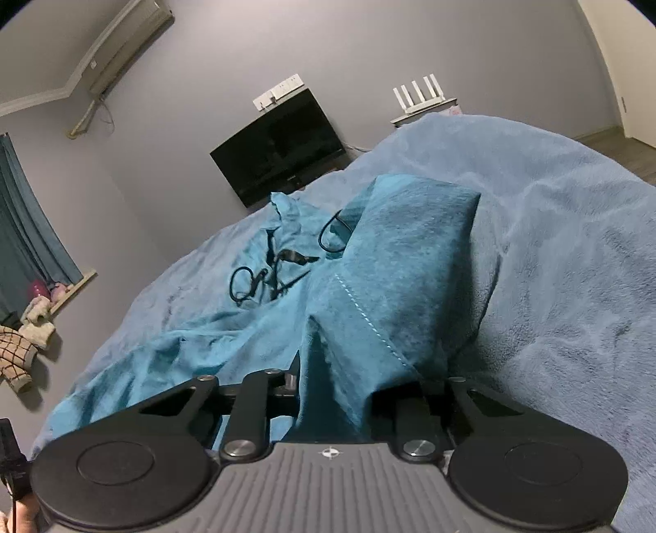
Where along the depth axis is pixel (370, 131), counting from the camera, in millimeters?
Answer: 1845mm
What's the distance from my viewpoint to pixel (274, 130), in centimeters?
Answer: 175.0cm
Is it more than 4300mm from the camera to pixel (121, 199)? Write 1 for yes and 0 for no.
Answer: 0
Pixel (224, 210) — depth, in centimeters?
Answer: 228.7cm
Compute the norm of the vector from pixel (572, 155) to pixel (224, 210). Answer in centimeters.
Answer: 234.1cm
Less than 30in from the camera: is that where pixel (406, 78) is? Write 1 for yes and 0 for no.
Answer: 0
